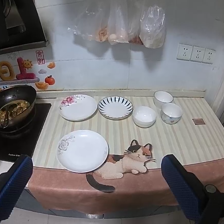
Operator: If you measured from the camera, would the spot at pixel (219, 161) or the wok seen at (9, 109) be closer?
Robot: the spot at pixel (219, 161)
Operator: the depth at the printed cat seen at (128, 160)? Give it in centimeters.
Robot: 61.4 centimeters
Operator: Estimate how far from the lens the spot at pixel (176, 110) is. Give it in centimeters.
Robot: 78.5 centimeters
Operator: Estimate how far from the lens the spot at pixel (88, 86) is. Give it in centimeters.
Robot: 89.9 centimeters
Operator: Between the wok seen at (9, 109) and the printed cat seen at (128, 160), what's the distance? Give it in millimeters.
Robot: 642 millimeters
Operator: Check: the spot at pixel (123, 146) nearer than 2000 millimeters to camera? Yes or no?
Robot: yes
